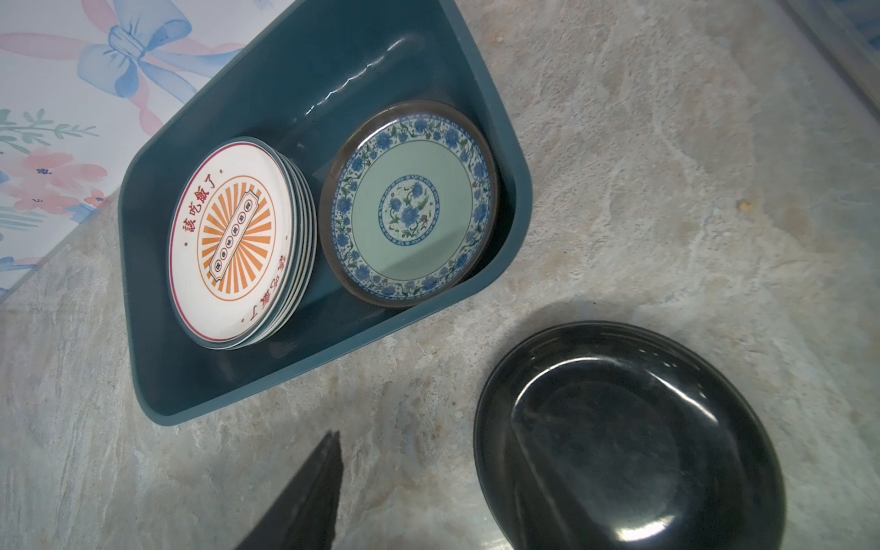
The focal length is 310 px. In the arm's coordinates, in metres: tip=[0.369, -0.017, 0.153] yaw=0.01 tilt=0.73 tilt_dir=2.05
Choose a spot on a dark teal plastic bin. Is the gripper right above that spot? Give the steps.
Dark teal plastic bin: at (343, 58)
Spot straight below the gripper: (491, 386)
Offset right in the image ≈ -0.120 m
Offset up in the image ≈ 0.260 m
Image right, in the arm's axes = (cos(yaw), sin(yaw)) = (cos(0.01), sin(0.01)) = (1.000, 0.010)
Image up, in the arm's axes = (-sin(yaw), cos(yaw)) = (-0.010, 1.000)
Move = offset right × image right + offset up × image up = -0.120 × (1.000, 0.010) + 0.260 × (-0.010, 1.000) = (-0.123, 0.259) m
Target = tip + move = (0.369, -0.017) + (-0.123, 0.259) = (0.246, 0.242) m
Length of the move = √((-0.123)² + 0.259²) = 0.287 m
Lined up (within 0.02 m)? 0.287 ≥ 0.02, so no
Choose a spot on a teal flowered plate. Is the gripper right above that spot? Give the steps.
Teal flowered plate: at (410, 186)
Spot straight below the gripper: (491, 386)
Offset right in the image ≈ -0.060 m
Offset up in the image ≈ 0.142 m
Image right, in the arm's axes = (cos(yaw), sin(yaw)) = (cos(0.01), sin(0.01)) = (1.000, 0.010)
Image up, in the arm's axes = (-sin(yaw), cos(yaw)) = (-0.010, 1.000)
Move = offset right × image right + offset up × image up = -0.060 × (1.000, 0.010) + 0.142 × (-0.010, 1.000) = (-0.061, 0.141) m
Target = tip + move = (0.369, -0.017) + (-0.061, 0.141) = (0.308, 0.124) m
Length of the move = √((-0.061)² + 0.141²) = 0.154 m
Lined up (within 0.02 m)? 0.154 ≥ 0.02, so no
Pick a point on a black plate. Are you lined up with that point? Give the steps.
Black plate: at (624, 453)
Spot straight below the gripper: (491, 386)
Offset right in the image ≈ 0.076 m
Offset up in the image ≈ -0.034 m
Image right, in the arm's axes = (cos(yaw), sin(yaw)) = (cos(0.01), sin(0.01)) = (1.000, 0.010)
Image up, in the arm's axes = (-sin(yaw), cos(yaw)) = (-0.010, 1.000)
Move = offset right × image right + offset up × image up = 0.076 × (1.000, 0.010) + (-0.034) × (-0.010, 1.000) = (0.076, -0.033) m
Target = tip + move = (0.369, -0.017) + (0.076, -0.033) = (0.445, -0.050) m
Length of the move = √(0.076² + (-0.033)²) = 0.083 m
Lined up (within 0.02 m)? 0.083 ≥ 0.02, so no
